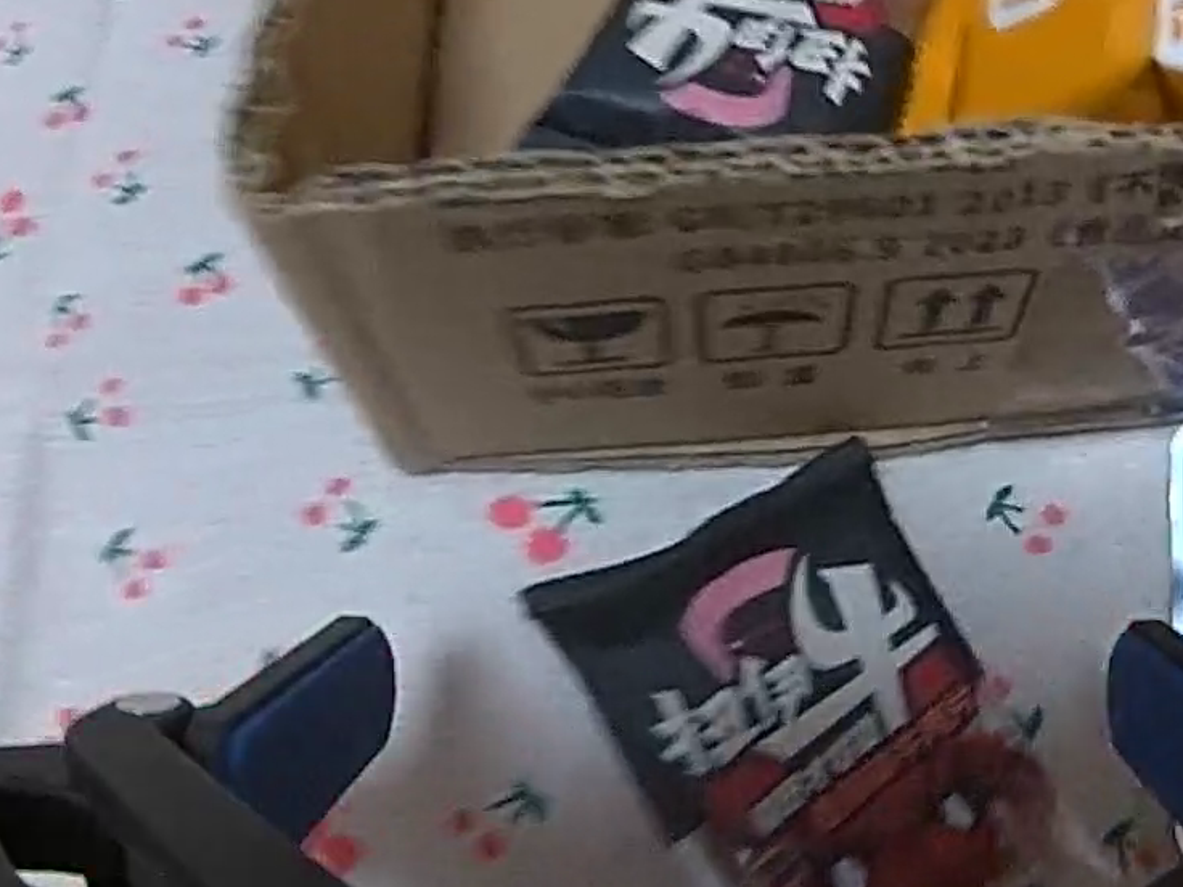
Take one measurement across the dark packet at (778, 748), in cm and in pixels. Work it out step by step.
Real span ≈ 5.0 cm
Edges: (657, 817), (965, 642)
Span in pixels = √((965 - 657)² + (817 - 642)²) = 354 px
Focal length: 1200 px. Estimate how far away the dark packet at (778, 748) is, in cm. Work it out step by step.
Distance = focal length · real span / span in pixels = 1200 · 5.0 / 354 = 16.9 cm
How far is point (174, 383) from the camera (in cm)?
20.1
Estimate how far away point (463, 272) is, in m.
0.14
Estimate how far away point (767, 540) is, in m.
0.18
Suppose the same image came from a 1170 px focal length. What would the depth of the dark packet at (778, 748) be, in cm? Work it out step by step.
Distance = focal length · real span / span in pixels = 1170 · 5.0 / 354 = 16.5 cm
